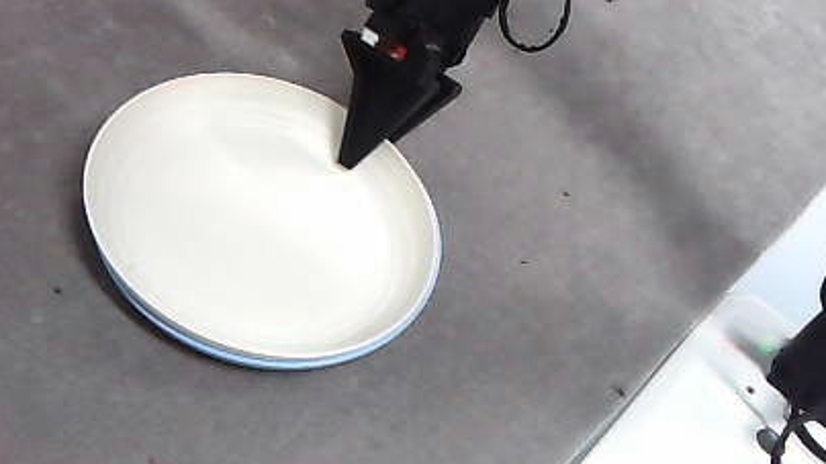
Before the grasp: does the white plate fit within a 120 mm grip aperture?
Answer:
No
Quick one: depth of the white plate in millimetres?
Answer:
541
